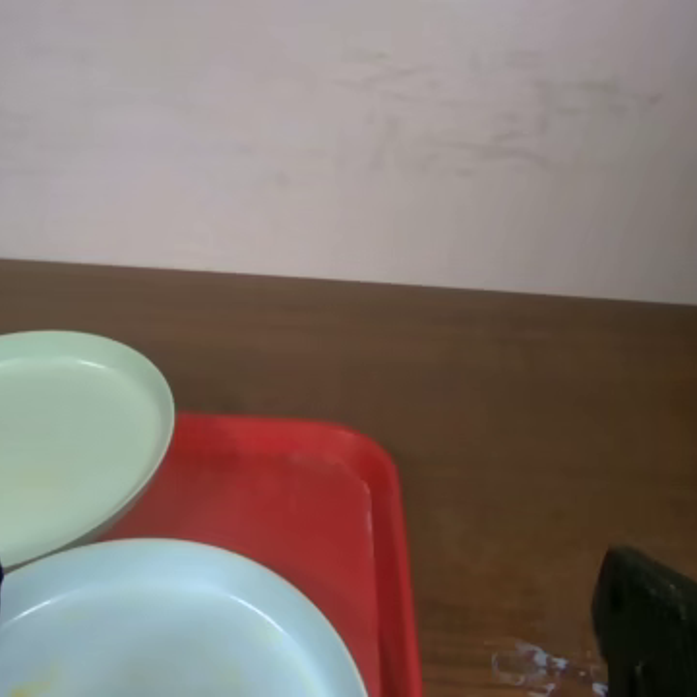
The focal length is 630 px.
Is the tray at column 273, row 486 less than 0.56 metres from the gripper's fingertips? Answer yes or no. Yes
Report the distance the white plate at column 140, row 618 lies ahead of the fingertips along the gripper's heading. 0.125 metres.
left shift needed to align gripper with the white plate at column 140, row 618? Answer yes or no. Yes
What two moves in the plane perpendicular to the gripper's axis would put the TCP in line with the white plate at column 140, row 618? Left 0.066 metres, down 0.148 metres.
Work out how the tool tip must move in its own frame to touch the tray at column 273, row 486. Left 0.012 metres, down 0.147 metres, forward 0.216 metres.
